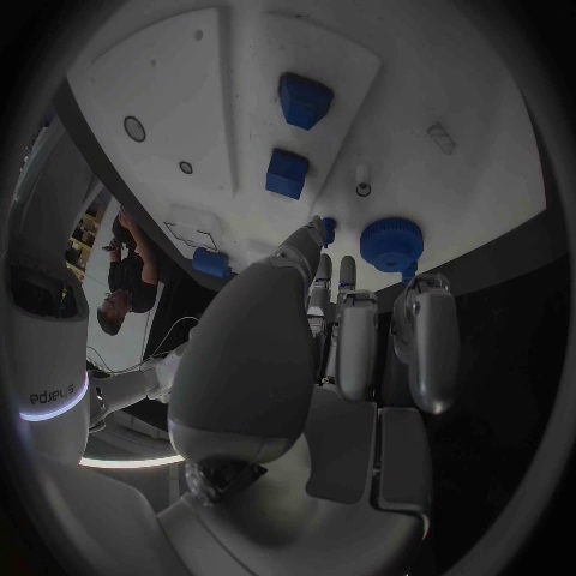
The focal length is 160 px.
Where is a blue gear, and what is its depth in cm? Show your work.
Position in the image: (387, 244)
Opposite edges: (380, 270), (404, 219)
Size in pixels = √((404 - 380)² + (270 - 219)²) = 56 px
Physical size ≈ 4.5 cm
Distance = focal length × physical size / size in pixels = 160 × 4.5 / 56 = 12.9 cm
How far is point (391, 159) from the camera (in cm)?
7.4
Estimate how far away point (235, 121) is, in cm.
7.5
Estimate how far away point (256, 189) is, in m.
0.113
